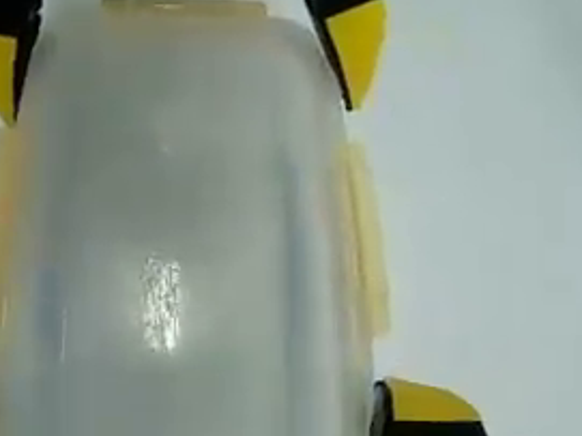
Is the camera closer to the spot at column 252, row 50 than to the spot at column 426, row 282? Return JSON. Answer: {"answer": true}
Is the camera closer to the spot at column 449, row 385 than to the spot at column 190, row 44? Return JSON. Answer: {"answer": false}
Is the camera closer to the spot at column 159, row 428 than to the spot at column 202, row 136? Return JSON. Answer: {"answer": true}
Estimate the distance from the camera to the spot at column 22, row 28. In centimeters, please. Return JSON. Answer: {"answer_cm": 11.1}
